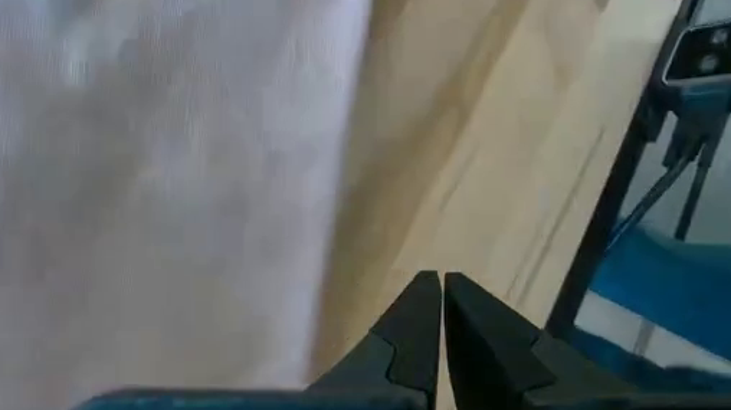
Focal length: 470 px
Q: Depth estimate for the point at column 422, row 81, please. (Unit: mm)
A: 191 mm
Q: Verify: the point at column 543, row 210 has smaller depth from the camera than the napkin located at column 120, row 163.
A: No
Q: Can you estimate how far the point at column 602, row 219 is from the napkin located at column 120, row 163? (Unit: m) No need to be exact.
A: 0.23 m
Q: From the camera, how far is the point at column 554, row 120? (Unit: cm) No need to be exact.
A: 23 cm
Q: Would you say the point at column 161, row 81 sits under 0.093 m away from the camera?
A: No
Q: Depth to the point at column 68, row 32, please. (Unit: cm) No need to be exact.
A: 14 cm
